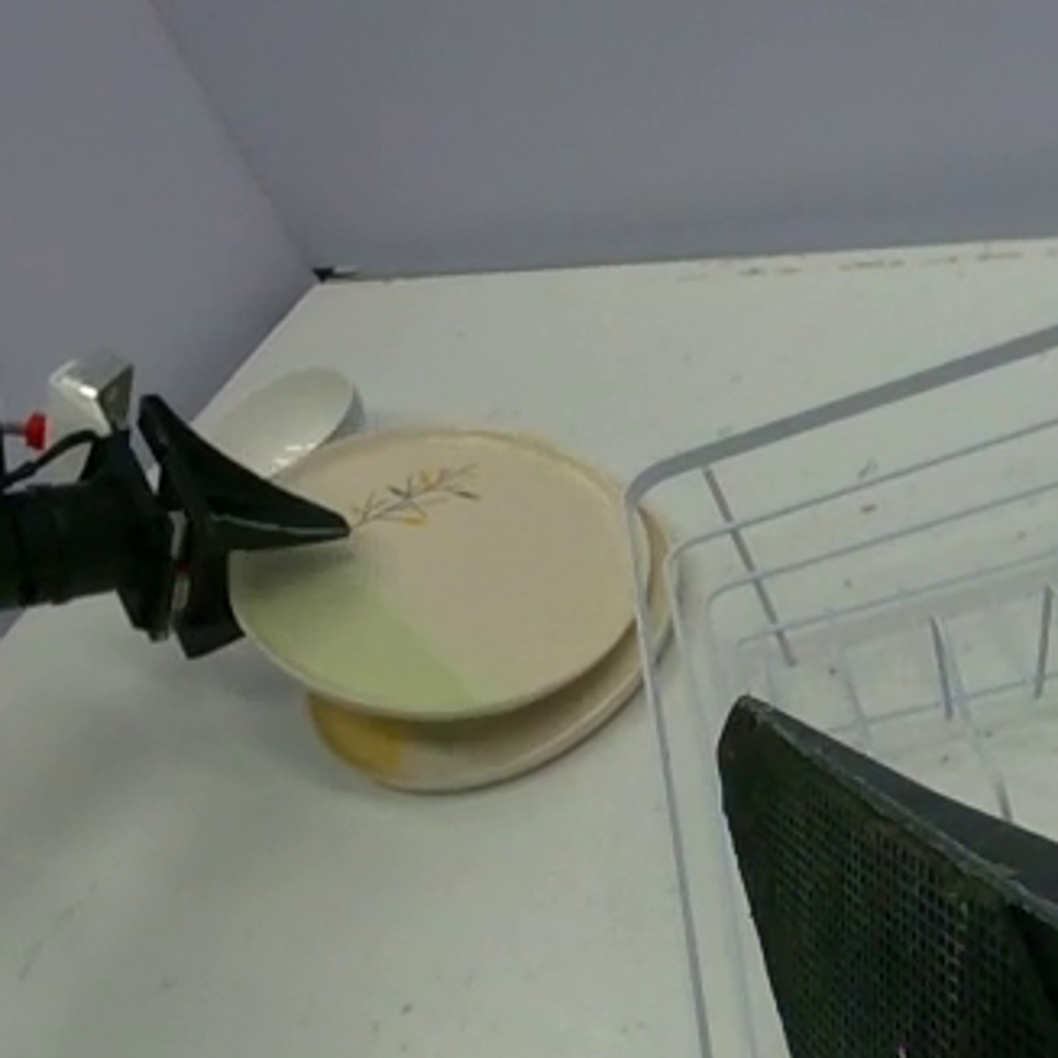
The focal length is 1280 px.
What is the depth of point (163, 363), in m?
1.05
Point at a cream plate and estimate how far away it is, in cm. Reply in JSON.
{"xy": [422, 758], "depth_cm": 59.7}
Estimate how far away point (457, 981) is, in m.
0.52
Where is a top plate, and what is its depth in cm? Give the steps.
Pixel: (477, 587)
Edges: (231, 574), (629, 574)
Span in the image = 629 - 231 = 398 px
Actual span ≈ 19.3 cm
Distance = focal length * actual span / span in the image = 1280 * 19.3 / 398 = 62.1 cm
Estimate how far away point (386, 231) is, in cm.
104.3
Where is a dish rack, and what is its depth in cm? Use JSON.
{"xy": [1053, 613], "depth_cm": 50.8}
